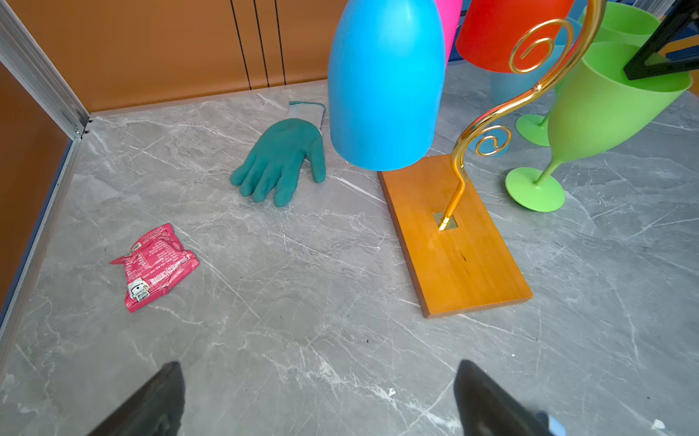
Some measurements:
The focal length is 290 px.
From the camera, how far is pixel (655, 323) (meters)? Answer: ~0.361 meters.
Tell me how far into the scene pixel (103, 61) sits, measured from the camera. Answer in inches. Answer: ~18.3 inches.
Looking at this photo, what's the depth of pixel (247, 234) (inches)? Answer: ~15.0 inches.
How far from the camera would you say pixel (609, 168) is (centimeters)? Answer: ~48.5 centimeters.
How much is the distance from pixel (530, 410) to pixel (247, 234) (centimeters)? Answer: ~35.8 centimeters.
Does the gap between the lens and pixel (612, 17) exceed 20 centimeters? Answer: Yes.
